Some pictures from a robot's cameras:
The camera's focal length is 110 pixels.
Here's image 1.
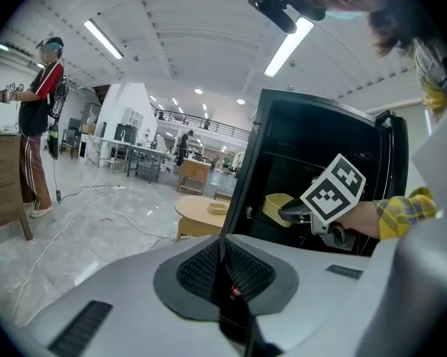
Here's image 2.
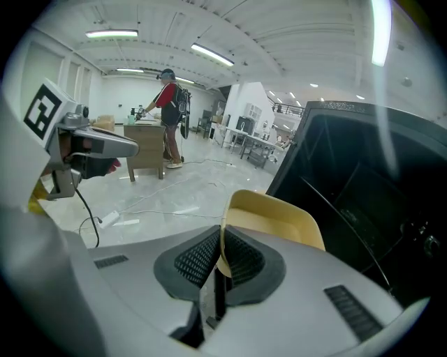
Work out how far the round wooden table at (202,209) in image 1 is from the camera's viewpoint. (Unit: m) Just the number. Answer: 0.83
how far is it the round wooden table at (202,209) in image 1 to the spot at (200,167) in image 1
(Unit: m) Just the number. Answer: 1.60
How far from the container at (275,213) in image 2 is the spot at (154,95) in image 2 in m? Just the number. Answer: 6.55
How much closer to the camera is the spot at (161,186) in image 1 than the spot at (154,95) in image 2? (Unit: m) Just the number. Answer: 1.52
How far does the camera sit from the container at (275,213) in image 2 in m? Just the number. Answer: 0.15
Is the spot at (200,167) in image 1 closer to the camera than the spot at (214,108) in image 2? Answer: yes
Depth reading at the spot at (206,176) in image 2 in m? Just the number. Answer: 1.82
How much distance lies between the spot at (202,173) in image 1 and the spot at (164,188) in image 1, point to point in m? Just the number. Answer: 0.88
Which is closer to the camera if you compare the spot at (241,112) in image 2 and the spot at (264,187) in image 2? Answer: spot at (264,187) in image 2
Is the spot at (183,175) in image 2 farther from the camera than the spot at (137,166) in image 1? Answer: no
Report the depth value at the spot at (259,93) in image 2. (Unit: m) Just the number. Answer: 3.76
